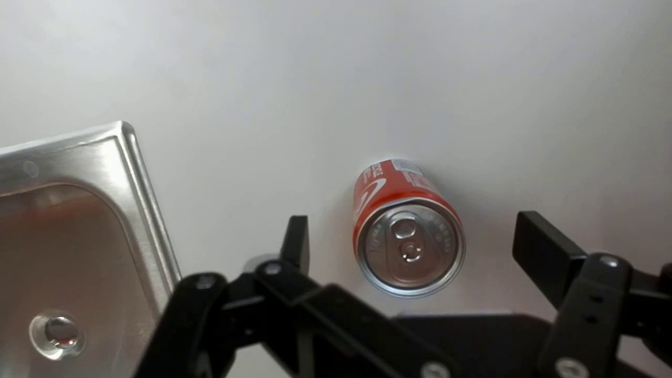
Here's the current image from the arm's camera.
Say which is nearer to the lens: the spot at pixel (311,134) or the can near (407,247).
The can near (407,247), it seems.
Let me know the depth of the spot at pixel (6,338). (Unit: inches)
Somewhere near 13.2 inches.
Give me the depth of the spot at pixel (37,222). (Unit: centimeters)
Roughly 30.9 centimeters from the viewpoint.
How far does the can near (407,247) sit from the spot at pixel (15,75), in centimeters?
Roughly 30.9 centimeters in a straight line.
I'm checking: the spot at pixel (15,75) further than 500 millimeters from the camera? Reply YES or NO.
NO
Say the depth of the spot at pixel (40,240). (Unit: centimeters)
Looks like 31.2 centimeters.
